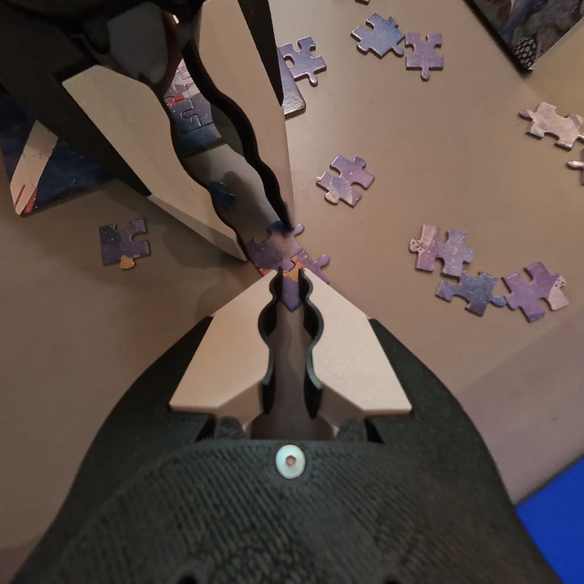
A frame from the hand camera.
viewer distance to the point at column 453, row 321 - 6.0 inches
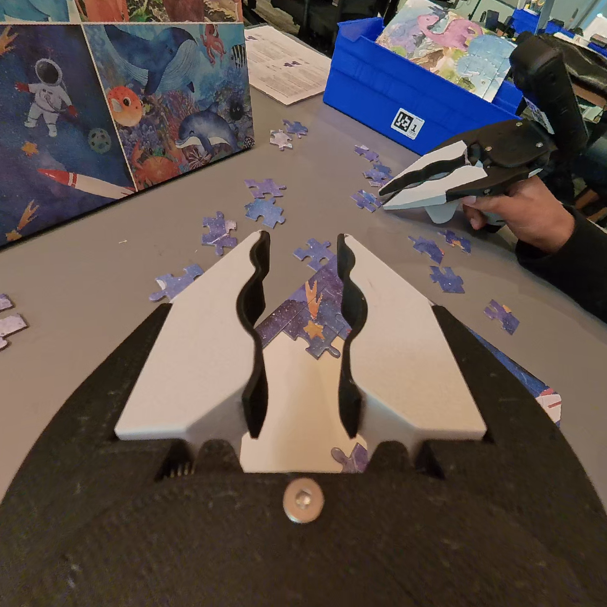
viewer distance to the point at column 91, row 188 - 9.3 inches
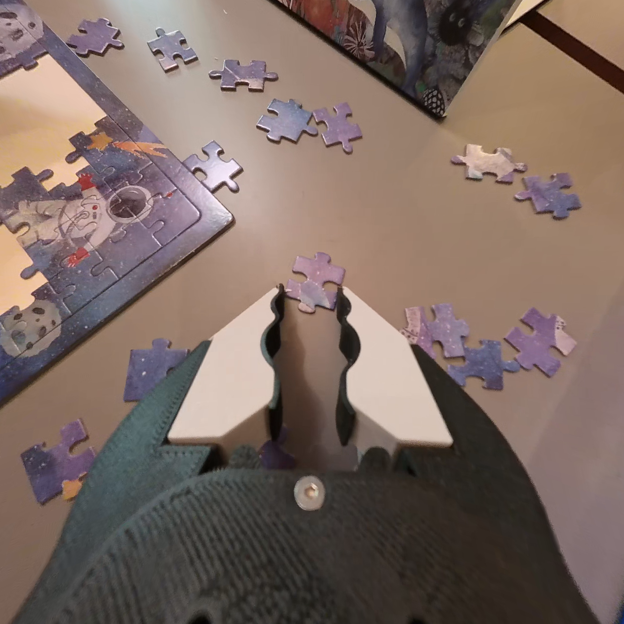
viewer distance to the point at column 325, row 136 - 7.2 inches
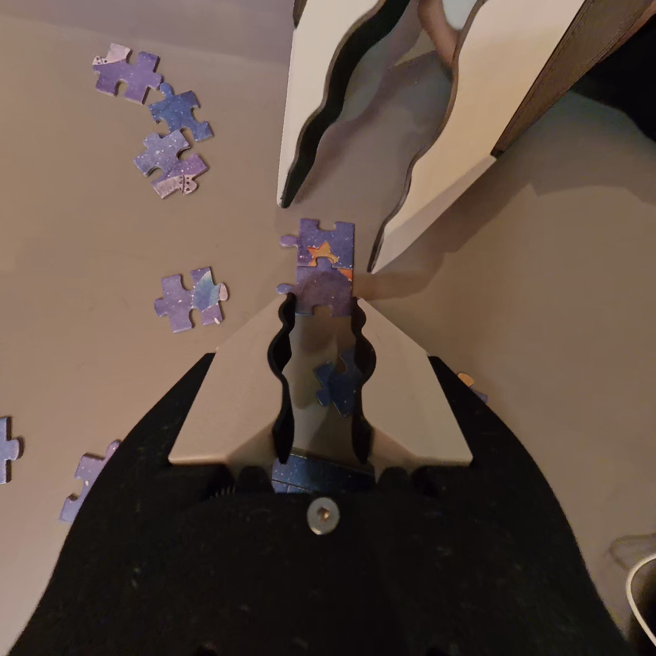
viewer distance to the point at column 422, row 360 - 3.6 inches
